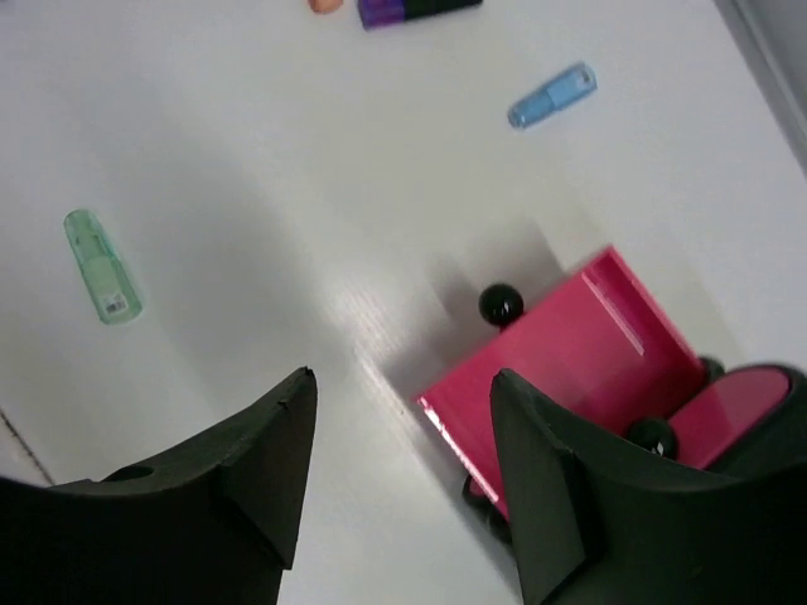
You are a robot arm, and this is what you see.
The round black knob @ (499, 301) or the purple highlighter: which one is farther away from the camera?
The purple highlighter, it's more distant.
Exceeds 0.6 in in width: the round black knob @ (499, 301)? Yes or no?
yes
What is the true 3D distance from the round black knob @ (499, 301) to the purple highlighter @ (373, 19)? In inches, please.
Around 9.9 in.
